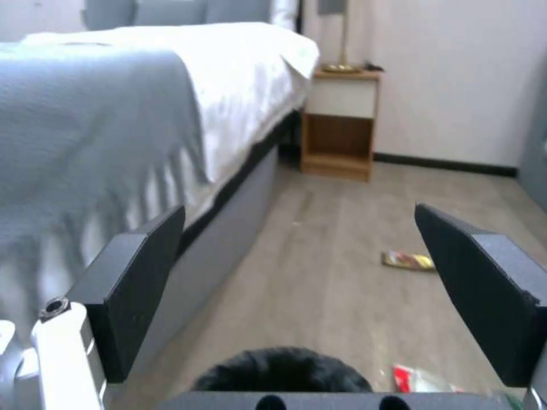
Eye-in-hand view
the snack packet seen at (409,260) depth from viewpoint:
39.8 in
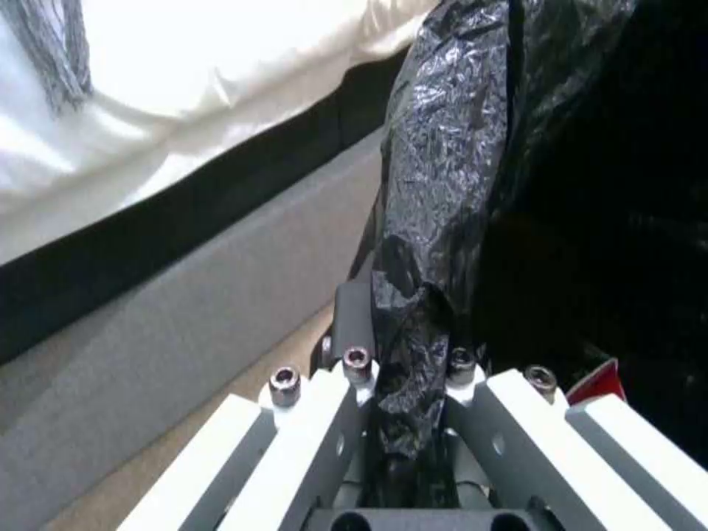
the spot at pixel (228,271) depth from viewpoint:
19.0 in
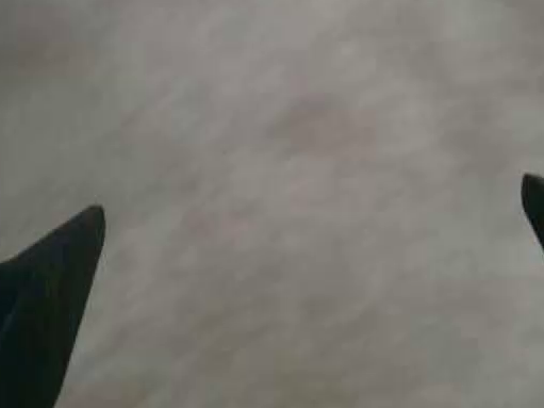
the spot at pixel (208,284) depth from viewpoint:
14.4 in
